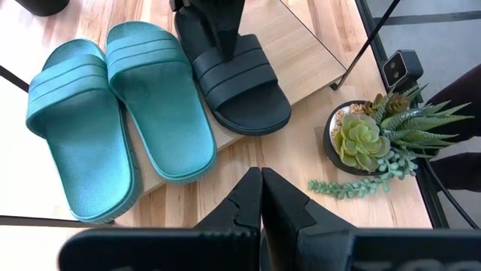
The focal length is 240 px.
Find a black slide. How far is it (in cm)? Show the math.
Pixel: (248, 102)
Edge pixels: (198, 84), (263, 52)
Span in the image = sqrt((263 - 198)^2 + (84 - 52)^2) = 72 px
Real span: about 9.4 cm
Distance from the camera = focal length * real span / span in the image = 240 * 9.4 / 72 = 31.3 cm
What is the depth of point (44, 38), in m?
0.446
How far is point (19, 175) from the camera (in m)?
0.351
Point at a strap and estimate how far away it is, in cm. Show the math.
Pixel: (76, 76)
Edge pixels: (27, 114), (102, 61)
Span in the image = sqrt((102 - 27)^2 + (114 - 61)^2) = 92 px
Real span: about 10.2 cm
Distance from the camera = focal length * real span / span in the image = 240 * 10.2 / 92 = 26.6 cm
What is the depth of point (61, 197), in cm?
34.0
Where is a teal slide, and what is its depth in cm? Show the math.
Pixel: (74, 114)
Edge pixels: (48, 144), (123, 120)
Span in the image = sqrt((123 - 48)^2 + (144 - 120)^2) = 79 px
Real span: about 8.8 cm
Distance from the camera = focal length * real span / span in the image = 240 * 8.8 / 79 = 26.7 cm
